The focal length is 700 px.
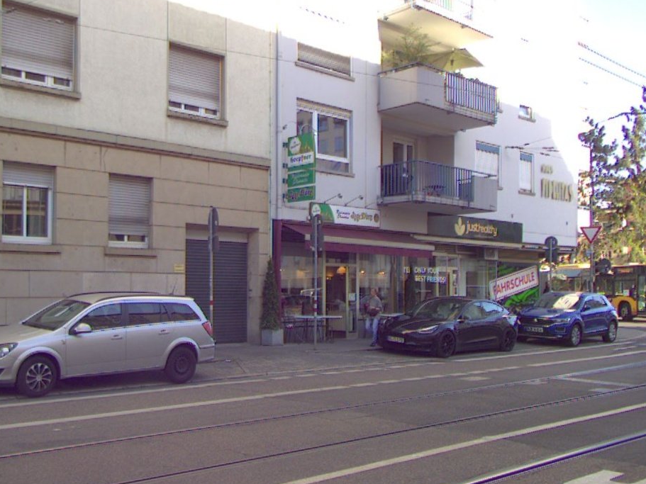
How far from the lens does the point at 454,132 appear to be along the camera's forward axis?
2558 centimetres

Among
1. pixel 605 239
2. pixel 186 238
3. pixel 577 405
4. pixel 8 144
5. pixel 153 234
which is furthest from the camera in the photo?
pixel 605 239

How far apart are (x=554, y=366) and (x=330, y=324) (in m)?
9.72

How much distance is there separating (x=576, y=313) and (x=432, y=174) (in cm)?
658

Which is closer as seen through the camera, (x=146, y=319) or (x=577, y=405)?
(x=577, y=405)

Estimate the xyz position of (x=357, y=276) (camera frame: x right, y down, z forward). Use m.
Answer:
(1.04, 1.05, 22.73)

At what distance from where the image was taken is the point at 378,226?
22.4 m

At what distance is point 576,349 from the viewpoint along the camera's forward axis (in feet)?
60.6

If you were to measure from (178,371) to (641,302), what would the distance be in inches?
1281

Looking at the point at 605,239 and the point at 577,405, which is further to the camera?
the point at 605,239

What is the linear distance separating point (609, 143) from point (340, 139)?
173 ft

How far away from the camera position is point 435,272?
25648 mm

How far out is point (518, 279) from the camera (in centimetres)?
3135

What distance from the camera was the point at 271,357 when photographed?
14893 mm

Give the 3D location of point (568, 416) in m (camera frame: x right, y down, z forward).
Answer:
(2.70, 1.90, 8.33)

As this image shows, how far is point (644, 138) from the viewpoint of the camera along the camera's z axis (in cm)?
6459

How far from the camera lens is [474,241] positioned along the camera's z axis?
27768 mm

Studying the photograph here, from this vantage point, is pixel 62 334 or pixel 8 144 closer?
pixel 62 334

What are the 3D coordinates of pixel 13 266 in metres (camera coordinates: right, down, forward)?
(-6.36, 0.46, 13.59)

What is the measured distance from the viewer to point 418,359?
1539 cm

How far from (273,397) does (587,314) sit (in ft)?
52.6

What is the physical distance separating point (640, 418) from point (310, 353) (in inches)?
318

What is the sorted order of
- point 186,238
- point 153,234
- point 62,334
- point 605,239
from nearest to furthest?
point 62,334
point 153,234
point 186,238
point 605,239
